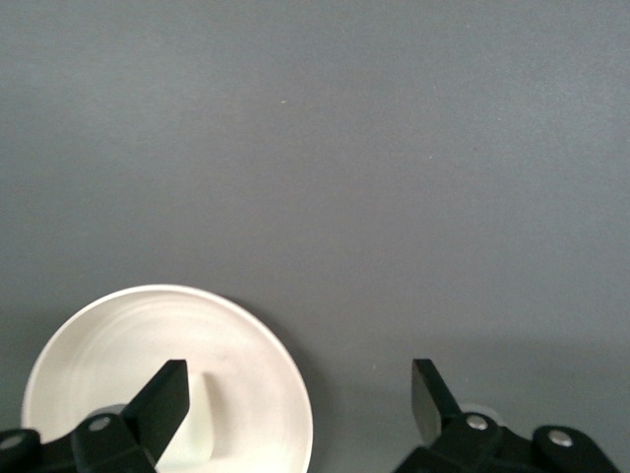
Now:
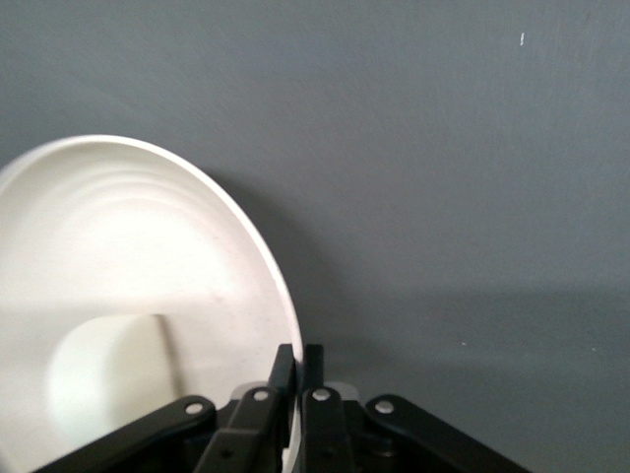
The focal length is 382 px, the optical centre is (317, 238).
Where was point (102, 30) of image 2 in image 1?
[134, 111]
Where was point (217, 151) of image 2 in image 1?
[207, 207]
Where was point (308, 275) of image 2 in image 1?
[265, 305]
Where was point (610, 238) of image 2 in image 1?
[483, 301]
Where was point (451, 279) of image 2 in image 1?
[369, 319]
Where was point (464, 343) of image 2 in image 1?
[374, 368]
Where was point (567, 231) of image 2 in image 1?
[454, 293]
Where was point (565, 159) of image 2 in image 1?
[455, 242]
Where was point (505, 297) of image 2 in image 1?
[407, 336]
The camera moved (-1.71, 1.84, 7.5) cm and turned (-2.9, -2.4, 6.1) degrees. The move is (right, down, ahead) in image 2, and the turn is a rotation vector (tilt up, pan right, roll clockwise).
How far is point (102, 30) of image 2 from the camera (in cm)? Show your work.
Match in image 1: (134, 111)
Lens distortion: small
Without the rotation = (134, 111) rotated by (2.9, 2.4, -6.1) degrees = (137, 111)
Shift in y = 111 - 30 = 81 px
Pixels from centre = 111 - 238 = -127 px
Depth = (focal length · move down - pixels from centre · move ahead) / shift = (382 · 1.84 - (-127) · 7.5) / 81 = (702.88 - (-952.5)) / 81 = 1655.38 / 81 = 20.4 cm
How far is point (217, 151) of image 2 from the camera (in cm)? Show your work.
Match in image 1: (207, 207)
Lens distortion: small
Without the rotation = (207, 207) rotated by (2.9, 2.4, -6.1) degrees = (220, 199)
Shift in y = 199 - 151 = 48 px
Pixels from centre = 199 - 238 = -39 px
Depth = (focal length · move down - pixels from centre · move ahead) / shift = (382 · 1.84 - (-39) · 7.5) / 48 = (702.88 - (-292.5)) / 48 = 995.38 / 48 = 20.7 cm
